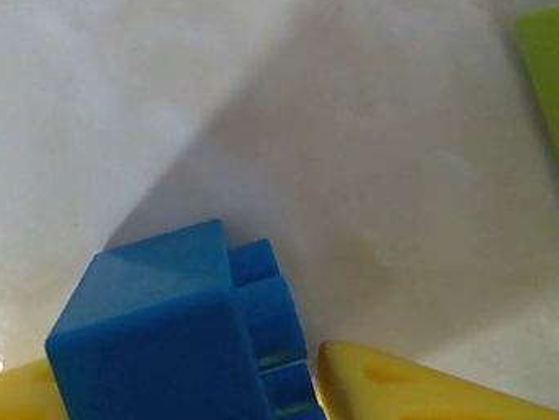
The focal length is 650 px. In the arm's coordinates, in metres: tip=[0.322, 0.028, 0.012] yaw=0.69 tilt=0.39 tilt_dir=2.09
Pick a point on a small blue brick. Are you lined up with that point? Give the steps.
Small blue brick: pixel (175, 344)
Spot straight below the gripper: (223, 372)
Gap right in the picture ≈ -0.007 m
Gap up in the picture ≈ 0.017 m
Picture right, in the arm's axes = (cos(yaw), sin(yaw)) = (cos(0.69), sin(0.69)) = (0.771, 0.637)
Picture up, in the arm's axes = (-sin(yaw), cos(yaw)) = (-0.637, 0.771)
Move = gap right × picture right + gap up × picture up = -0.007 × (0.771, 0.637) + 0.017 × (-0.637, 0.771) = (-0.016, 0.009) m
Target = tip + move = (0.322, 0.028) + (-0.016, 0.009) = (0.306, 0.037) m
Length of the move = √((-0.016)² + 0.009²) = 0.018 m
Lined up (within 0.02 m)? 0.018 < 0.02, so yes
